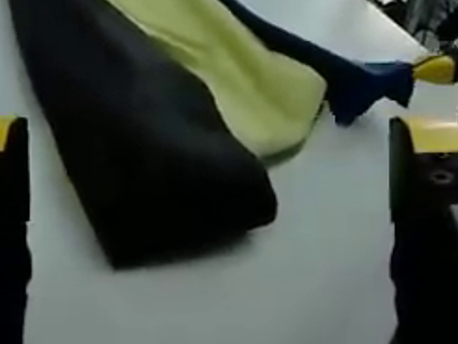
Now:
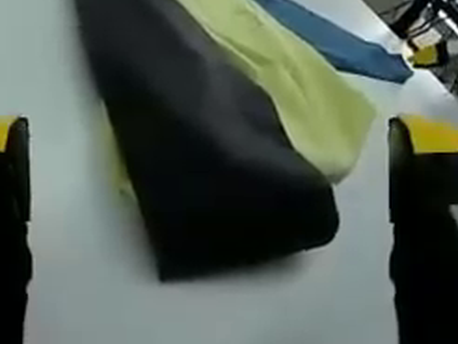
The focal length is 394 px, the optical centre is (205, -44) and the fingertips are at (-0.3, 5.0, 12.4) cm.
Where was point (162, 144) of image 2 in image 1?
[100, 141]
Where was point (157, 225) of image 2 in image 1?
[101, 219]
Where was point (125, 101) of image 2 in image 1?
[61, 104]
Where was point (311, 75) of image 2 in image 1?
[253, 54]
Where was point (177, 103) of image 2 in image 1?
[111, 100]
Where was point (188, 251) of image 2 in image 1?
[137, 241]
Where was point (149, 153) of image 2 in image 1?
[88, 151]
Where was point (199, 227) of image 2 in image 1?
[145, 218]
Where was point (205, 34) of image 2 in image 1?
[138, 29]
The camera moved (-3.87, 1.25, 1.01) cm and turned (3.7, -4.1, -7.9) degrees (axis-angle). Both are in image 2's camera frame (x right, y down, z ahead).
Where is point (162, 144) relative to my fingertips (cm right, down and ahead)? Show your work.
Same point in image 1: (100, 141)
Lens distortion: too large to triangulate
Depth ≈ 17.7 cm
Right of the camera ≈ -2.1 cm
Down from the camera ≈ 9.3 cm
Offset = (right, down, depth) - fingertips = (-2.1, 9.3, 17.7) - (-0.3, 5.0, 12.4) = (-1.8, 4.3, 5.3) cm
Would closing now pinch that exact spot? no
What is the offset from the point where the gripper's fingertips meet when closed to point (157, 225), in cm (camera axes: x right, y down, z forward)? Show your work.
Same point in image 1: (101, 219)
Lens distortion: too large to triangulate
Depth ≈ 14.6 cm
Right of the camera ≈ -2.2 cm
Down from the camera ≈ 12.2 cm
Offset = (right, down, depth) - fingertips = (-2.2, 12.2, 14.6) - (-0.3, 5.0, 12.4) = (-1.9, 7.2, 2.2) cm
Would closing now pinch that exact spot? no
